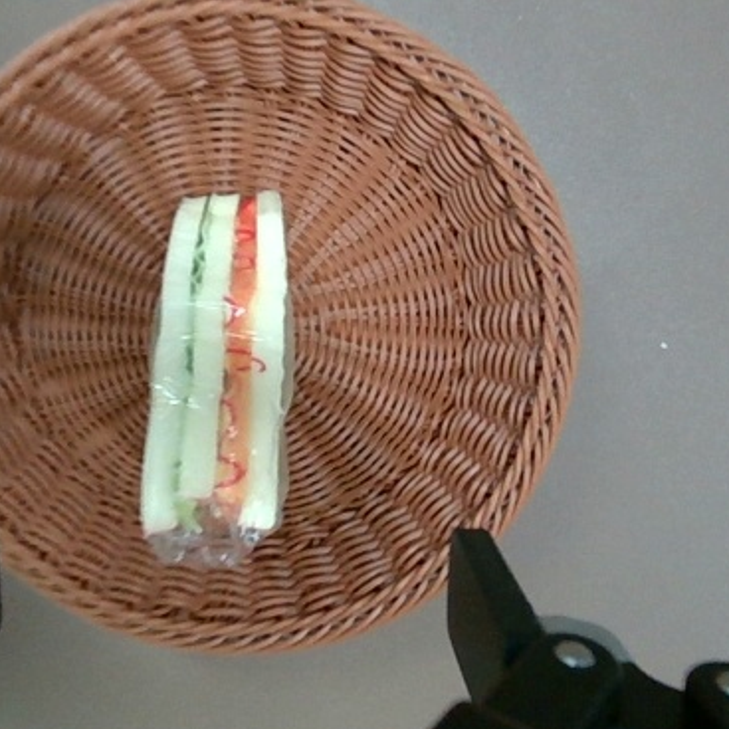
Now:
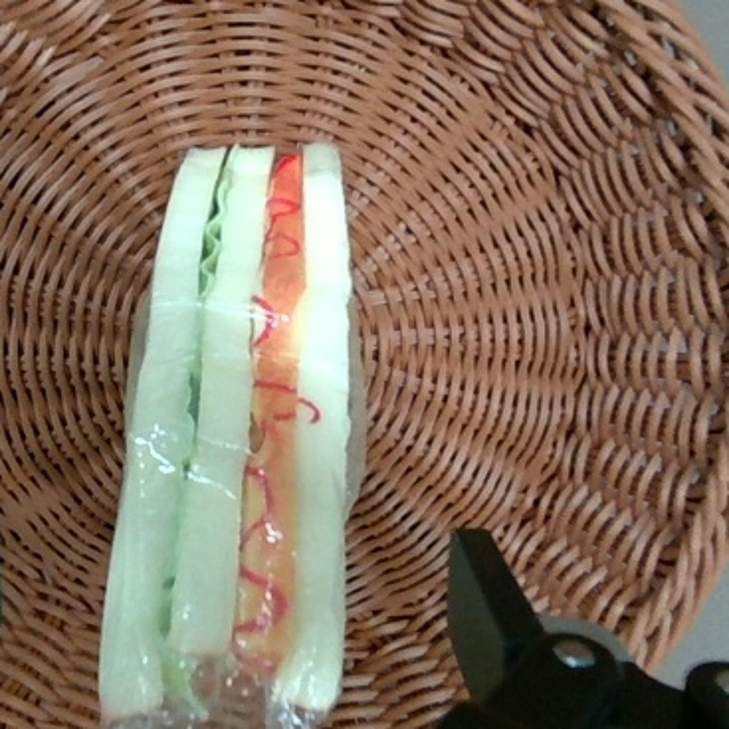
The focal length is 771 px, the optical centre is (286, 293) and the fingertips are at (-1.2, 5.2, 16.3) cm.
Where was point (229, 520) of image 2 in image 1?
[211, 428]
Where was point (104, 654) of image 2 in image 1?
[144, 503]
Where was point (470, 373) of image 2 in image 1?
[384, 337]
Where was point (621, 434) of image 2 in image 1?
[489, 374]
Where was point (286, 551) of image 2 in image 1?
[242, 443]
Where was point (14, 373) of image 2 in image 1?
[76, 352]
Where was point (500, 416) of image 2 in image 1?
[407, 366]
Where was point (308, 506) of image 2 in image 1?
[256, 418]
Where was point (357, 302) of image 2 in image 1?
[301, 294]
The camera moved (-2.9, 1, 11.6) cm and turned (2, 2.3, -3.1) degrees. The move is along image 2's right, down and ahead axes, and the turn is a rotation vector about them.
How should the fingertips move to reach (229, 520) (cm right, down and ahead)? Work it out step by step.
Same point in image 1: (211, 428)
Lens distortion: small
With the camera's turn undone = (211, 428) rotated by (-2, -2.3, 3.1) degrees = (171, 451)
Disparity in y = 451 - 520 = -69 px
Pixels from centre = 451 - 293 = 158 px
Depth = (focal length * move down - pixels from centre * move ahead) / disparity = (771 * 1 - 158 * 11.6) / (-69) = (771 - 1832.8) / (-69) = -1061.8 / (-69) = 15.4 cm
Right of the camera = (x - centre x) * depth / focal length = (229 - 286) * 15.4 / 771 = -1.1 cm
Down from the camera = (y - centre y) * depth / focal length = (520 - 293) * 15.4 / 771 = 4.5 cm
Offset = (right, down, depth) - fingertips = (-1.1, 4.5, 15.4) - (-1.2, 5.2, 16.3) = (0.1, -0.7, -0.9) cm
Between the fingers? yes
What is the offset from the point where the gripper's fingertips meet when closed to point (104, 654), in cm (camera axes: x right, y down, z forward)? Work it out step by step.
Same point in image 1: (144, 503)
Lens distortion: small
With the camera's turn undone = (144, 503) rotated by (-2, -2.3, 3.1) degrees = (98, 525)
Disparity in y = 525 - 654 = -129 px
Pixels from centre = 525 - 293 = 232 px
Depth = (focal length * move down - pixels from centre * move ahead) / disparity = (771 * 1 - 232 * 11.6) / (-129) = (771 - 2691.2) / (-129) = -1920.2 / (-129) = 14.9 cm
Right of the camera = (x - centre x) * depth / focal length = (104 - 286) * 14.9 / 771 = -3.5 cm
Down from the camera = (y - centre y) * depth / focal length = (654 - 293) * 14.9 / 771 = 7.0 cm
Offset = (right, down, depth) - fingertips = (-3.5, 7.0, 14.9) - (-1.2, 5.2, 16.3) = (-2.3, 1.8, -1.4) cm
Between the fingers? maybe
